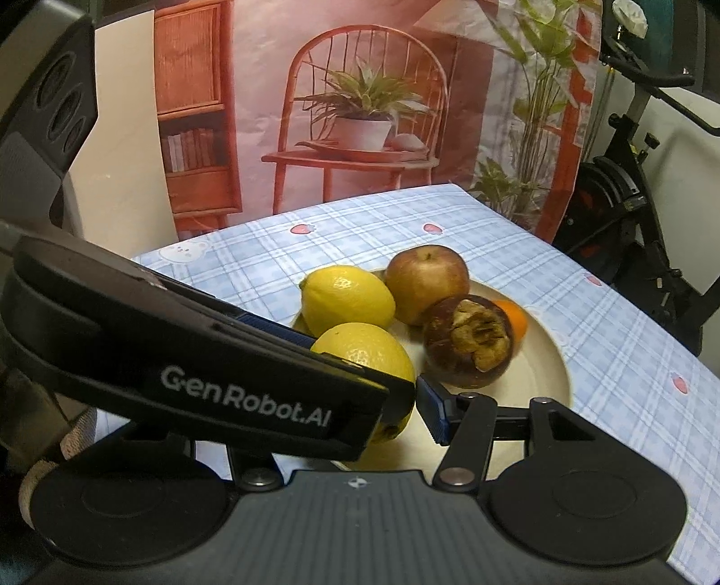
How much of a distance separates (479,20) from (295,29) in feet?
1.532

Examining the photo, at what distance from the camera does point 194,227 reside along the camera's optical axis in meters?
0.859

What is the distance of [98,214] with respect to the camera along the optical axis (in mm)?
752

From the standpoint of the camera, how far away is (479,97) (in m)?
0.751

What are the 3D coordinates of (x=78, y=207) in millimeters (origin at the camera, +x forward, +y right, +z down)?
(714, -801, -257)

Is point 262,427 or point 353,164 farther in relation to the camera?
point 353,164

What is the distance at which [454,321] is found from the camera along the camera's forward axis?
0.596 ft

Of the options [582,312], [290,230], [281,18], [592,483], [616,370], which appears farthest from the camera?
[281,18]

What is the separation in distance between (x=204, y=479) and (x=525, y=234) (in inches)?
19.13

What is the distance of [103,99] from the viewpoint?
1.900 ft

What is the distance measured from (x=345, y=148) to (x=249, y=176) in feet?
0.844

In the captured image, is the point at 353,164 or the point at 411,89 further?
the point at 353,164

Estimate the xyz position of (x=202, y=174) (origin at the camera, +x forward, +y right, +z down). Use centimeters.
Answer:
(77.4, -39.1, -31.2)

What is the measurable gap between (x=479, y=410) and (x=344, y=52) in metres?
0.826

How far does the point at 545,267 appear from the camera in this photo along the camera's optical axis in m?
0.361

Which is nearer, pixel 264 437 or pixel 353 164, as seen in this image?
pixel 264 437

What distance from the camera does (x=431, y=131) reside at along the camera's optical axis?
0.806 metres

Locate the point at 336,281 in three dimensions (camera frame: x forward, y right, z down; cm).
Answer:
(20.5, -1.0, -0.9)

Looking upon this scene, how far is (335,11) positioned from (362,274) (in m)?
0.740

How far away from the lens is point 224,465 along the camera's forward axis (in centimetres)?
16.5

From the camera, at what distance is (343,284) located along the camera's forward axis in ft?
0.670

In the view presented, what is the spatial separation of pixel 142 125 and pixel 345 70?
525 millimetres

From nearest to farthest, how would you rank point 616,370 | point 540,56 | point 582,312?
1. point 616,370
2. point 582,312
3. point 540,56
